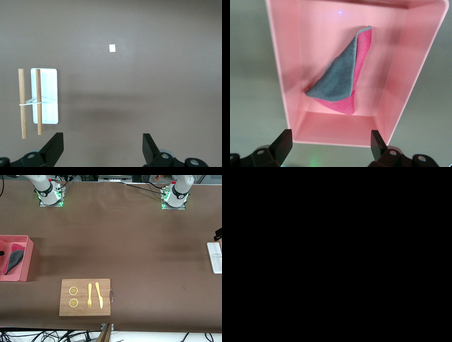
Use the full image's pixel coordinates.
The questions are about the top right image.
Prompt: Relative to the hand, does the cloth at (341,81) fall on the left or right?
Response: Right, as far as I can tell.

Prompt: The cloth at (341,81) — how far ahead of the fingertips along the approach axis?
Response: 6.3 inches ahead.

